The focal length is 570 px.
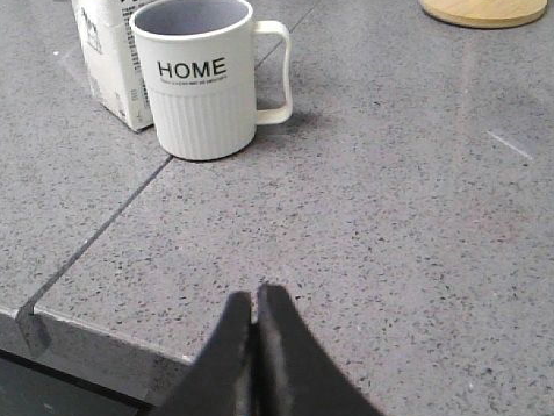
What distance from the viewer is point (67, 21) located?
0.646 meters

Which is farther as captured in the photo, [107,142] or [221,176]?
[107,142]

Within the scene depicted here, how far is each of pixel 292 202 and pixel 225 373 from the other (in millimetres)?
290

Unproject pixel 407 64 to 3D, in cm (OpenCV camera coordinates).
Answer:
(11.7, -13.0, 51.7)

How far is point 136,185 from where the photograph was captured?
0.393 m

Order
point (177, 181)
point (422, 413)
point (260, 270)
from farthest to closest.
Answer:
point (177, 181) → point (260, 270) → point (422, 413)

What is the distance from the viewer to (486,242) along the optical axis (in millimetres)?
336

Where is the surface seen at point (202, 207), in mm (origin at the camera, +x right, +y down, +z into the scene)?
(-49, 0, 372)

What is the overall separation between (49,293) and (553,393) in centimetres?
25.6

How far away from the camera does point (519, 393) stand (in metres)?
0.262

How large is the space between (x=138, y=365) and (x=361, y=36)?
1.316 feet

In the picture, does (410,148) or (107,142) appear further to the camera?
(107,142)

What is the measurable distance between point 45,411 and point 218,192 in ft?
0.706

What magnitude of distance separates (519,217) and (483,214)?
0.066ft

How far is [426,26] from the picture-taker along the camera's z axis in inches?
22.90

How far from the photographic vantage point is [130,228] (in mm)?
359

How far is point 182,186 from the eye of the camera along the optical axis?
0.389 metres

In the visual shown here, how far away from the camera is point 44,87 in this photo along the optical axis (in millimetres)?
519

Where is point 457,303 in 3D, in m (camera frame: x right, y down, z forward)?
(0.092, 0.049, 0.302)

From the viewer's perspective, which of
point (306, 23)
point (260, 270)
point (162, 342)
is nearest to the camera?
point (162, 342)

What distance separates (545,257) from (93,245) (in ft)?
0.854

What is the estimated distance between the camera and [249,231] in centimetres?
35.1

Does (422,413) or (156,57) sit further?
(156,57)
